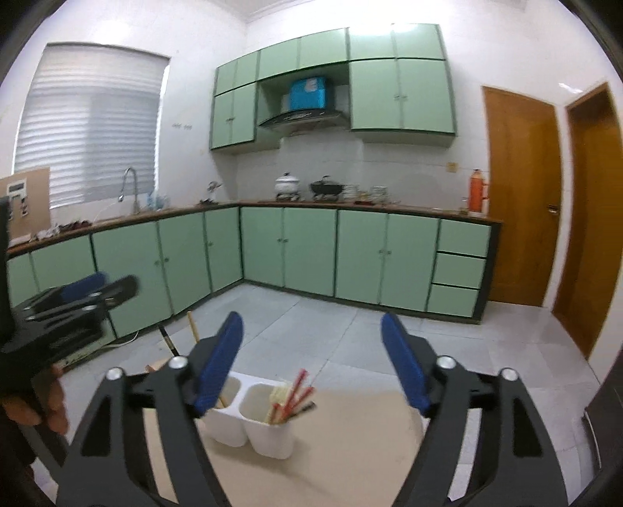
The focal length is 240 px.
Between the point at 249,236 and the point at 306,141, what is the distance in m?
1.105

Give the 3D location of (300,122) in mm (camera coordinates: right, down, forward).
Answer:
(-107, -1127, 1804)

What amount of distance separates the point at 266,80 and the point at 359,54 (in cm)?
90.6

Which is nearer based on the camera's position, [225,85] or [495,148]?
[495,148]

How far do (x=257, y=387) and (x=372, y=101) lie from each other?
1840 millimetres

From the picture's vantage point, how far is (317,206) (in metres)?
1.766

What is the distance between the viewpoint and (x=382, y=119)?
1.477 metres

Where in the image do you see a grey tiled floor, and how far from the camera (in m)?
[351,335], 1.452 m

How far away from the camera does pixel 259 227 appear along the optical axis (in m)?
2.044

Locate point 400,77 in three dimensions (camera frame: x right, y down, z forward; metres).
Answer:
(0.650, -1.311, 1.317)

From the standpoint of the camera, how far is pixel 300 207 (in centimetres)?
183.0

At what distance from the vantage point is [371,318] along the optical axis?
166.3 centimetres

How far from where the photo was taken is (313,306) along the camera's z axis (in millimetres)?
1845

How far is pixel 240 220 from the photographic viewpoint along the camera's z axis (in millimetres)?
2115

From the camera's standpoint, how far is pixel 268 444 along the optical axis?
255 millimetres

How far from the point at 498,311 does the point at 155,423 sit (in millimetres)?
2321

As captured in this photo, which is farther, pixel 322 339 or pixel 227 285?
pixel 227 285

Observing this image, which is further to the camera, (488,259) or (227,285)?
(227,285)

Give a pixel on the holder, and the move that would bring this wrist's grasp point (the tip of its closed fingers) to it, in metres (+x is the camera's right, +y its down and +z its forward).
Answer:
(253,425), offset (-0.076, 0.178, 0.109)
